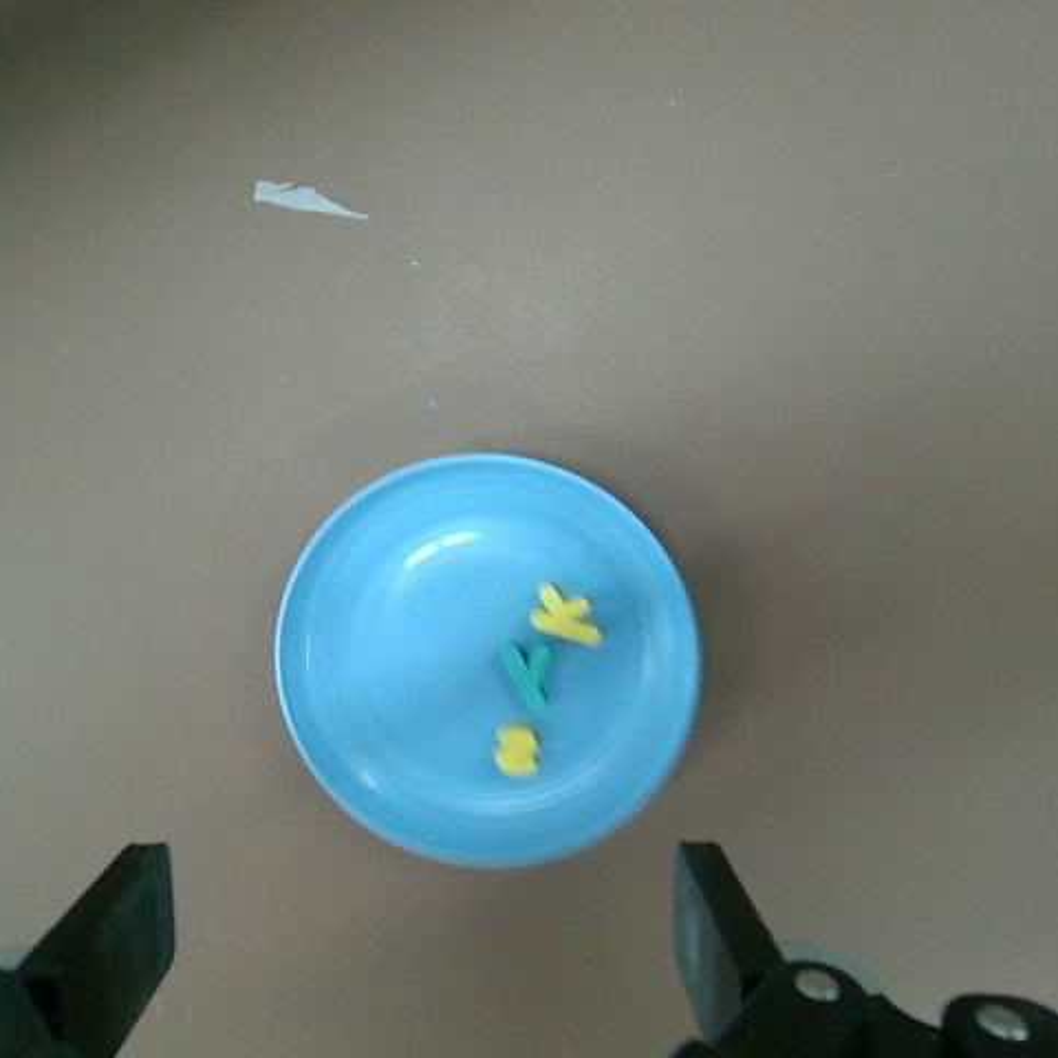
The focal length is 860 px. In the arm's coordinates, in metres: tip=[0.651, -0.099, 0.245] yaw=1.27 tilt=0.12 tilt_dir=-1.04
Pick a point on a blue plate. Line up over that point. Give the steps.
Blue plate: pixel (408, 596)
Spot straight below the gripper: (502, 577)
Error right in the image ≈ -0.045 m
Error up in the image ≈ -0.009 m
Image right, in the arm's axes = (cos(yaw), sin(yaw)) = (cos(1.27), sin(1.27)) = (0.296, 0.955)
Image up, in the arm's axes = (-sin(yaw), cos(yaw)) = (-0.955, 0.296)
Move = error right × image right + error up × image up = -0.045 × (0.296, 0.955) + (-0.009) × (-0.955, 0.296) = (-0.005, -0.046) m
New position = tip + move = (0.651, -0.099) + (-0.005, -0.046) = (0.646, -0.145) m
Distance to move = √((-0.005)² + (-0.046)²) = 0.046 m
Already lined up (within 0.02 m)? 0.046 ≥ 0.02, so no
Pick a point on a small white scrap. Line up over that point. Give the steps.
Small white scrap: pixel (289, 197)
Spot straight below the gripper: (502, 577)
Error right in the image ≈ -0.097 m
Error up in the image ≈ 0.177 m
Image right, in the arm's axes = (cos(yaw), sin(yaw)) = (cos(1.27), sin(1.27)) = (0.296, 0.955)
Image up, in the arm's axes = (-sin(yaw), cos(yaw)) = (-0.955, 0.296)
Move = error right × image right + error up × image up = -0.097 × (0.296, 0.955) + 0.177 × (-0.955, 0.296) = (-0.198, -0.040) m
New position = tip + move = (0.651, -0.099) + (-0.198, -0.040) = (0.453, -0.139) m
Distance to move = √((-0.198)² + (-0.040)²) = 0.202 m
Already lined up (within 0.02 m)? 0.202 ≥ 0.02, so no
